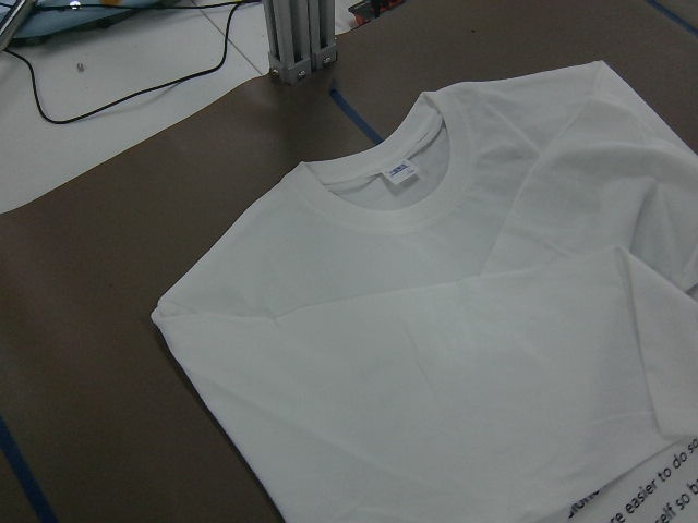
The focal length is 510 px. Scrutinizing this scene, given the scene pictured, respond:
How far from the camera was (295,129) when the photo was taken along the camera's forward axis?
1.630ft

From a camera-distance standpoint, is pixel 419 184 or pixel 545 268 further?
pixel 419 184

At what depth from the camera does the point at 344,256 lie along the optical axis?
1.438 ft

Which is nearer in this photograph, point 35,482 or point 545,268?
point 35,482

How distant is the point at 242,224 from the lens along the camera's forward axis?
44.9 cm

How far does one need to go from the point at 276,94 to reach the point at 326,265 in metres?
0.199

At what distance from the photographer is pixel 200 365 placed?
39.3cm

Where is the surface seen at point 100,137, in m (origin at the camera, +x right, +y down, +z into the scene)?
(-0.303, -0.154, 0.617)

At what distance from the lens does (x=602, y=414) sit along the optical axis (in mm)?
380

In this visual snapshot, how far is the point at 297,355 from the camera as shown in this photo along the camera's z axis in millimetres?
399

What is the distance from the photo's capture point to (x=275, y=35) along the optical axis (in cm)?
47.5

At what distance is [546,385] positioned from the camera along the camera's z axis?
1.277 ft

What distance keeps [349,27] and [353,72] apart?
217 millimetres

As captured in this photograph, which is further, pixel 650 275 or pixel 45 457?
pixel 650 275

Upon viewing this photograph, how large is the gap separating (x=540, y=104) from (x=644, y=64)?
0.453 ft

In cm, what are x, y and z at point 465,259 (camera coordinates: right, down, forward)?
(10.0, -0.4, 44.0)

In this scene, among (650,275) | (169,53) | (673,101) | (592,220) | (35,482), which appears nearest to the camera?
(35,482)

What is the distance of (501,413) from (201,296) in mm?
254

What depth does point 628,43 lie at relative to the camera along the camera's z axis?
564 millimetres

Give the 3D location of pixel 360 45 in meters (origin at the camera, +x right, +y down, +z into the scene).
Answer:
(0.012, -0.237, 0.548)

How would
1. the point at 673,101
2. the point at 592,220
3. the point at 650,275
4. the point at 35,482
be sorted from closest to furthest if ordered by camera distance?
1. the point at 35,482
2. the point at 650,275
3. the point at 592,220
4. the point at 673,101

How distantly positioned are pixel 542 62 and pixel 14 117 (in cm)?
62.8

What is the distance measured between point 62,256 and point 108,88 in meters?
0.316
